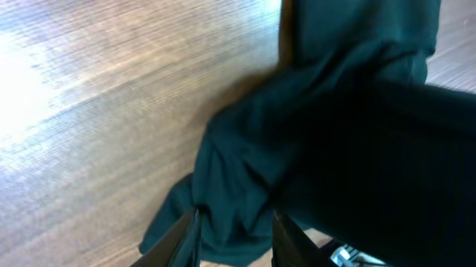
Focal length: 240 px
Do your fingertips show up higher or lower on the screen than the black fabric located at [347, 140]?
Lower
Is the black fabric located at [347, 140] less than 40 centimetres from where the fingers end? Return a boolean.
True
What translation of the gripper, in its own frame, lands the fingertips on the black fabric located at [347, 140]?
10.2 centimetres to the right, 3.2 centimetres down, 12.8 centimetres forward
